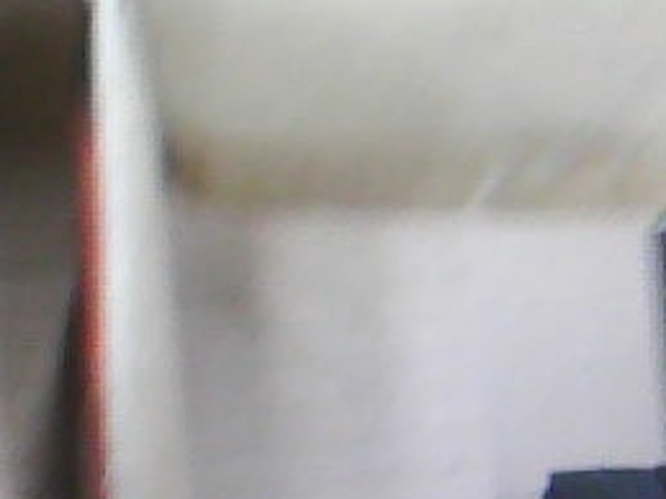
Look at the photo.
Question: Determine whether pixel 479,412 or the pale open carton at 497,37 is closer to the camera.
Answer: the pale open carton at 497,37

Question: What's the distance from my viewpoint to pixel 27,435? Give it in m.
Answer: 0.247 m

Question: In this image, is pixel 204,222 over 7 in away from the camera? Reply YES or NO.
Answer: YES

